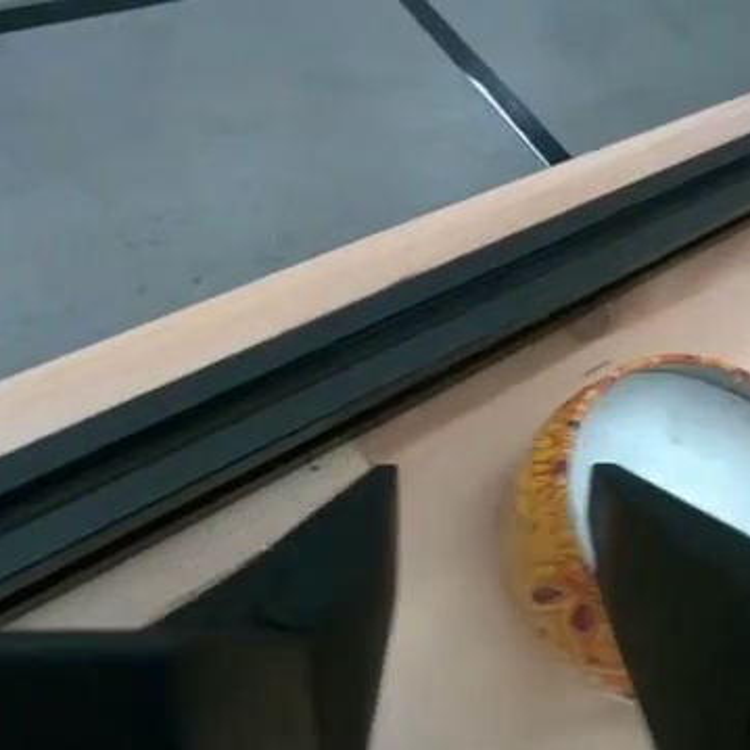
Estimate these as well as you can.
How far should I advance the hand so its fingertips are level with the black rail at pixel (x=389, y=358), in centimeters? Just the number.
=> 5
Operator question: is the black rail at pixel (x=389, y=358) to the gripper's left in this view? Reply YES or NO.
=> YES
